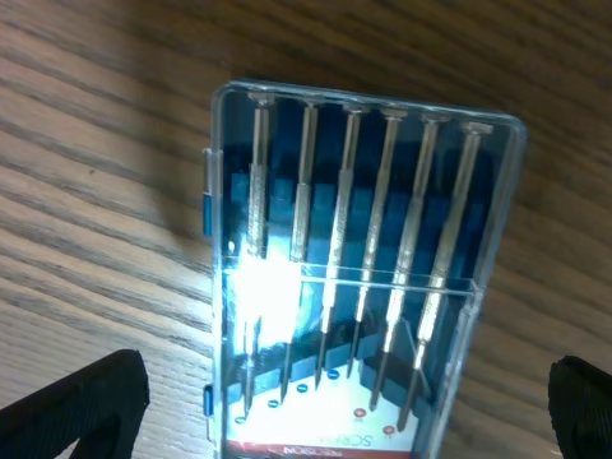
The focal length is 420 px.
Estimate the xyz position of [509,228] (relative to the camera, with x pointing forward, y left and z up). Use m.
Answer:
(0.114, -0.059, 0.000)

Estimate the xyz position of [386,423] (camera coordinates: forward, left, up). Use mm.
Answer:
(139, -28, -66)

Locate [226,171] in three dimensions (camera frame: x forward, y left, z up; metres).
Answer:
(0.104, 0.019, 0.014)

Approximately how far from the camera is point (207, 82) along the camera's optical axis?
10.6cm

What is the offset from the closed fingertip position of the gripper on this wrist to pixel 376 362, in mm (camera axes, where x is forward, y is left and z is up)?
(32, -13, -7)

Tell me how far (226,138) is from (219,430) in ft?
0.330

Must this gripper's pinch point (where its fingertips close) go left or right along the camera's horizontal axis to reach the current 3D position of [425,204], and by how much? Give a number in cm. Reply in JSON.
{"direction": "right", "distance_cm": 2.2}

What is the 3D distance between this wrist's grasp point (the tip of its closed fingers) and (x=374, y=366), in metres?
0.036

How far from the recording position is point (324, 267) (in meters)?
0.114

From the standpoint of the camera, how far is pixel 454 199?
10.4cm

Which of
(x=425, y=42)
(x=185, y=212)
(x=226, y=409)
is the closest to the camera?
(x=425, y=42)

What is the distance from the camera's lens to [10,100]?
0.112 meters

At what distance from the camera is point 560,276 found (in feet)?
0.389

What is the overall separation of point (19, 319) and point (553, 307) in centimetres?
16.8

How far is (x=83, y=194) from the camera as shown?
0.394ft

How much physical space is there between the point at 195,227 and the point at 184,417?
7.3 cm

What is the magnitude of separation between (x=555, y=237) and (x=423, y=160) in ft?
0.163

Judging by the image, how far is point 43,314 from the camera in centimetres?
13.6

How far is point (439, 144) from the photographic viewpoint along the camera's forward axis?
0.100 m

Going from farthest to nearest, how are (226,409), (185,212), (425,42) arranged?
1. (226,409)
2. (185,212)
3. (425,42)

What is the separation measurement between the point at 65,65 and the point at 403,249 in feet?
0.316

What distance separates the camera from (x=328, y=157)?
0.337 ft

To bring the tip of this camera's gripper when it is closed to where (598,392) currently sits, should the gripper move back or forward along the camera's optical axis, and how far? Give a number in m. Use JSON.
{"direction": "back", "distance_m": 0.024}

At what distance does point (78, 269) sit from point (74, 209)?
19 mm

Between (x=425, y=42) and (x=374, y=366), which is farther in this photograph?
(x=374, y=366)

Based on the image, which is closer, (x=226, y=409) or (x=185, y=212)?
(x=185, y=212)

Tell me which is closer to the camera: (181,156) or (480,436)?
(181,156)
